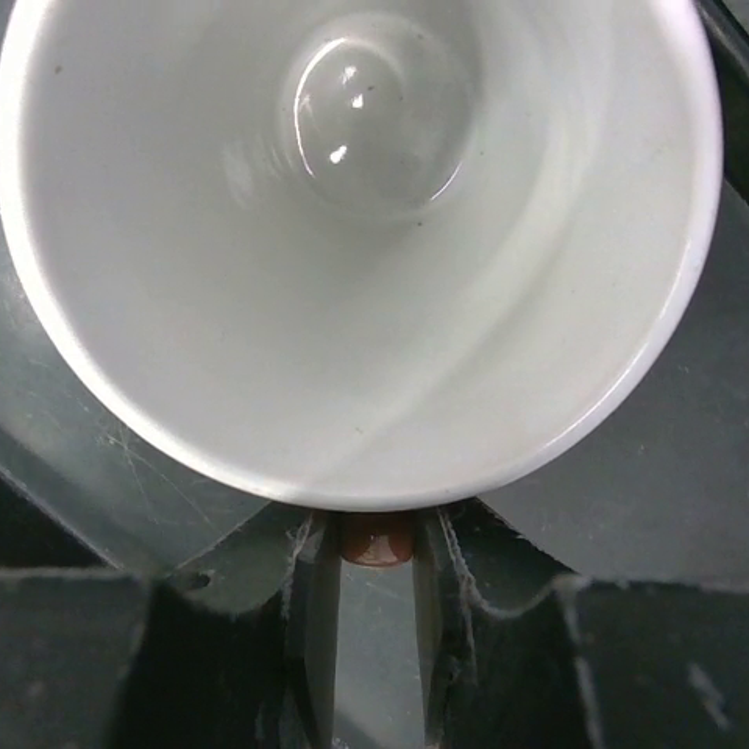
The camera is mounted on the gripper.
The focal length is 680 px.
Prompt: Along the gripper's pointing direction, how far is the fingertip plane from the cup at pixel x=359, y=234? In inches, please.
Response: 1.7 in

